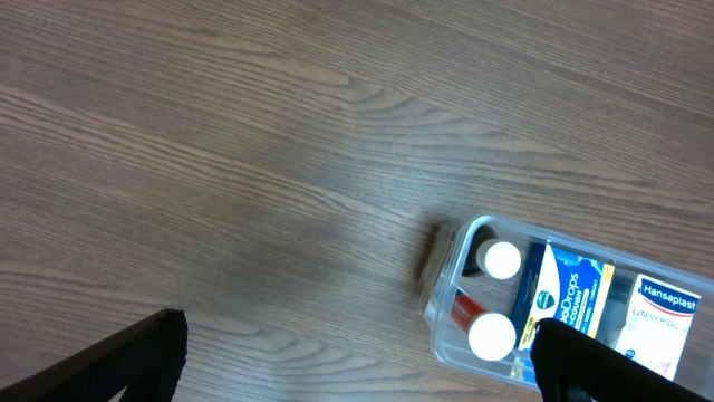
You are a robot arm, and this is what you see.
So how far away from us is the container at (494, 292) in this picture? Measure in cm. about 40.2 cm
Tell me the width of the white cap at (492, 331) in the real world. Measure in cm. about 3.5 cm
Checking: how far is the white cap at (492, 331) from my camera right now? Measure in cm. about 25.8 cm
